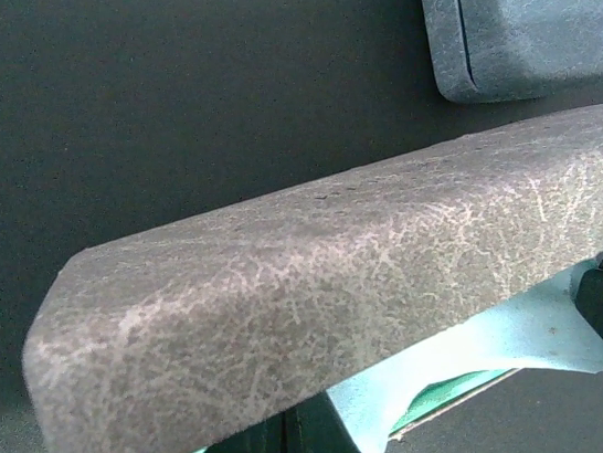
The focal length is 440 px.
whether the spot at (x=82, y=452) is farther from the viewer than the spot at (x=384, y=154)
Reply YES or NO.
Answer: NO.
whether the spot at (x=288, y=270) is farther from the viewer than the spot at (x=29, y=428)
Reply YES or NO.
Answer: NO.
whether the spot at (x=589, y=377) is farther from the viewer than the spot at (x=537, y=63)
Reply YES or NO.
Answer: YES.
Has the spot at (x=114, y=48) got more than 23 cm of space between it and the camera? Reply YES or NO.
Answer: NO.
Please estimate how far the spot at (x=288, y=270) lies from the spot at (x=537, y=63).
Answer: 12 cm.
